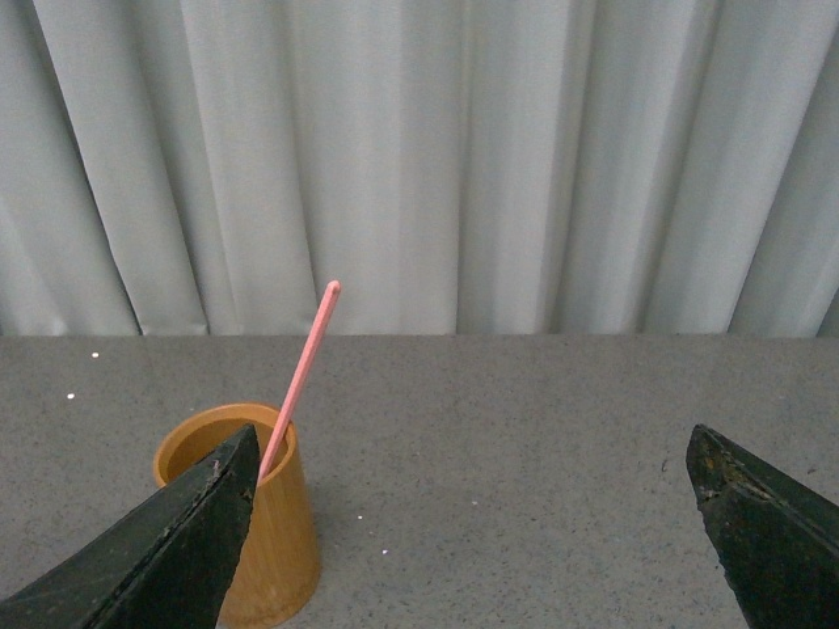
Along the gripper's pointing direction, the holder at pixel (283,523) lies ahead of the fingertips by 13.3 cm.
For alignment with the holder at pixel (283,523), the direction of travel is left.
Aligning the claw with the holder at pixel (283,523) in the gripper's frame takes 9.0 cm left and 19.2 cm down.
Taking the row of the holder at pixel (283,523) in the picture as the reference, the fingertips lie above it.
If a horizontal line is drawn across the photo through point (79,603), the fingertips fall above it.
